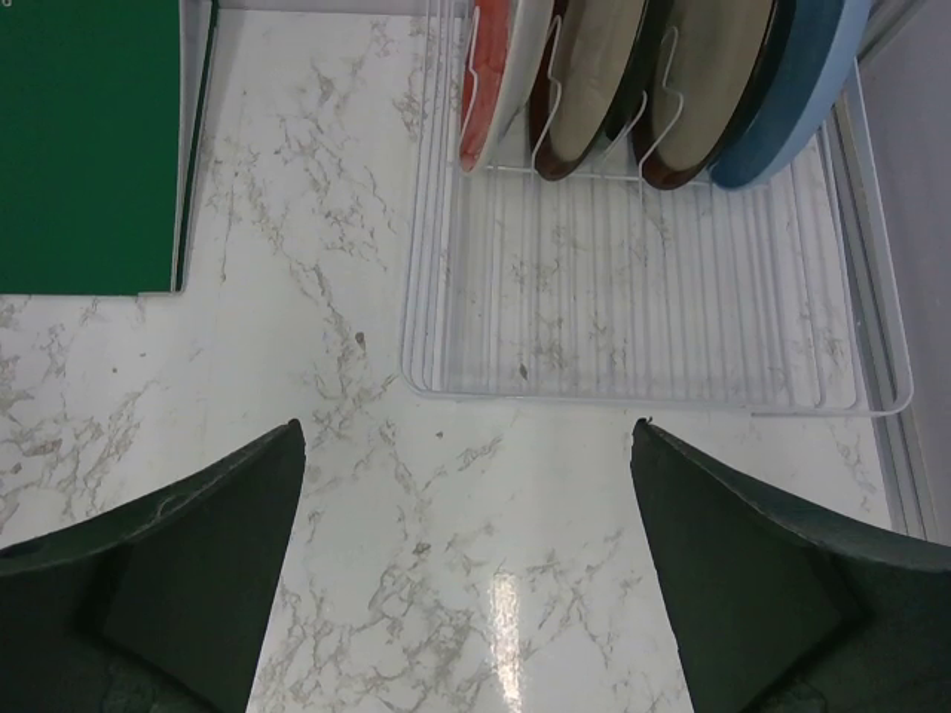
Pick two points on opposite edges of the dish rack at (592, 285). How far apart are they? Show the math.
Real size ≈ 41.0 cm
Edges: (417, 196), (883, 222)
Apparent size = √((883 - 417)² + (222 - 196)²) = 467 px
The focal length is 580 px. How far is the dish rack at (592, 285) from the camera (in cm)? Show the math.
Depth = focal length × real size / apparent size = 580 × 41.0 / 467 = 50.9 cm
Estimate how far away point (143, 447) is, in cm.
42.0
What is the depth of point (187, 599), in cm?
9.0
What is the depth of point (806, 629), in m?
0.072
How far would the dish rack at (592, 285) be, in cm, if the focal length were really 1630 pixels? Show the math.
Depth = focal length × real size / apparent size = 1630 × 41.0 / 467 = 143.1 cm
